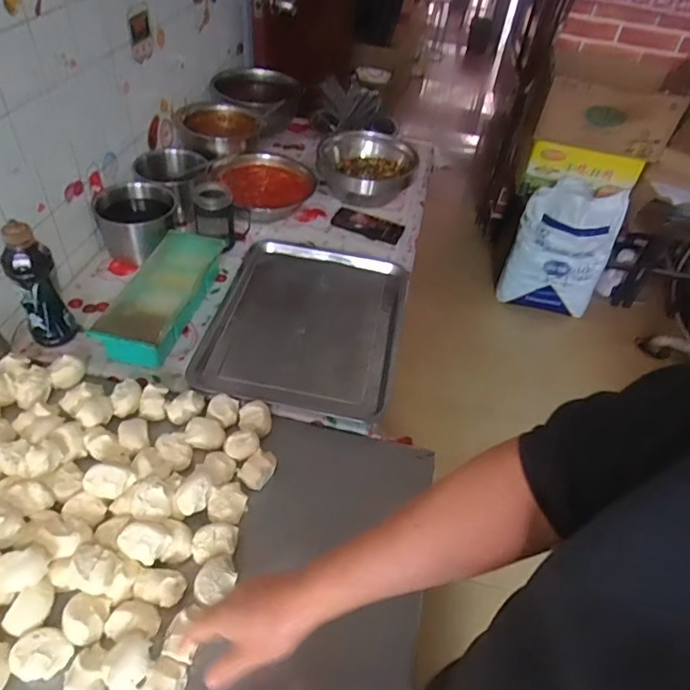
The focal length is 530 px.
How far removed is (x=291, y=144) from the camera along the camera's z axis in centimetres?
140.6

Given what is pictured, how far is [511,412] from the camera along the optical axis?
74.45 inches

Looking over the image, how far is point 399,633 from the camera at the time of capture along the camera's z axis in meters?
0.718

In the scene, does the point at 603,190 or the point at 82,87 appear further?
the point at 603,190

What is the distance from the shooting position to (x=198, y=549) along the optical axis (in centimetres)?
66.0

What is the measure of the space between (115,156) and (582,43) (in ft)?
4.926

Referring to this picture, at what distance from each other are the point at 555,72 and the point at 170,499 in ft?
5.563

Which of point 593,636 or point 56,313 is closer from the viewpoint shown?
point 593,636

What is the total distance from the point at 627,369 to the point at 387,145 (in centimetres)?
136.5

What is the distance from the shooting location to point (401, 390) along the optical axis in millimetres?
1907

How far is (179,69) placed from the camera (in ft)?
4.101

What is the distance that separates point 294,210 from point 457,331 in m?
1.106

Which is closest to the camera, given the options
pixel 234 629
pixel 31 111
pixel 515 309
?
pixel 234 629

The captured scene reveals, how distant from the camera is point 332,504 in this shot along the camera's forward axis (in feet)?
2.417

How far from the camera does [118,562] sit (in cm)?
62.1

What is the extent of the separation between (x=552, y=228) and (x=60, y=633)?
1863 mm

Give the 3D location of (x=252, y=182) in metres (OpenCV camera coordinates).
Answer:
(-0.214, -0.377, 1.224)

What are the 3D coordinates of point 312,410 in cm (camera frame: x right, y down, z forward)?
(-5.2, 10.3, 83.5)

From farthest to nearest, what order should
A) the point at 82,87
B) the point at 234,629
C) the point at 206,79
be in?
the point at 206,79, the point at 82,87, the point at 234,629

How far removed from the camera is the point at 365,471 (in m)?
0.787

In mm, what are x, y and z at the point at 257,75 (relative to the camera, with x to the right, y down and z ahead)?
(-238, -729, 1432)

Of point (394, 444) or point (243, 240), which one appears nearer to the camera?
point (394, 444)

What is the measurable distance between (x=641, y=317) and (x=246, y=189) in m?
1.734
